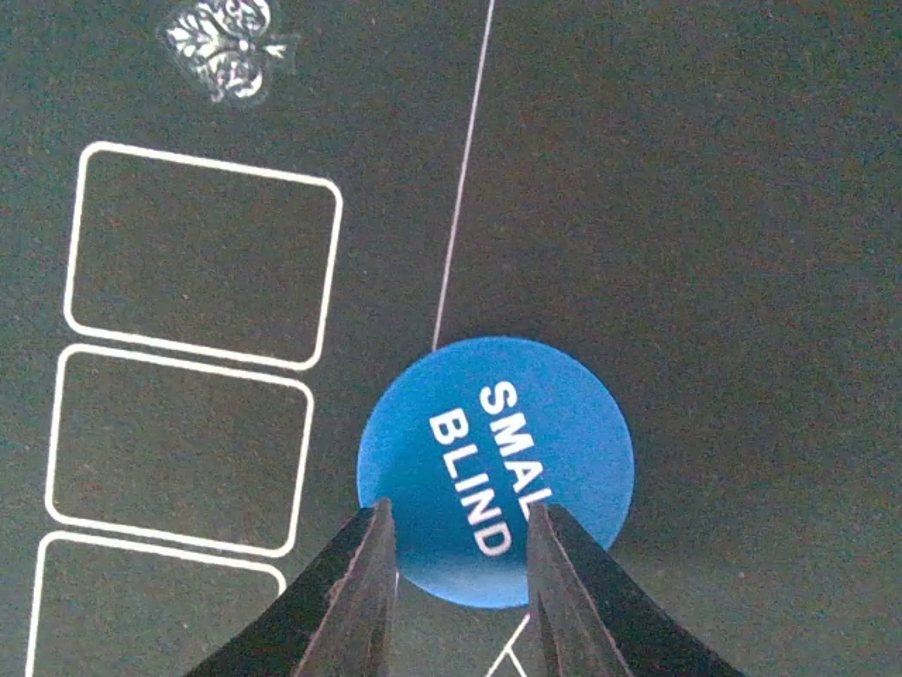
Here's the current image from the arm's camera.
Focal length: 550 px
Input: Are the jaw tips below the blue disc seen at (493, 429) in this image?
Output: yes
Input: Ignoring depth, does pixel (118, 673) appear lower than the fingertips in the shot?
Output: yes
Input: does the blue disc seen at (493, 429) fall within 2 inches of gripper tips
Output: yes
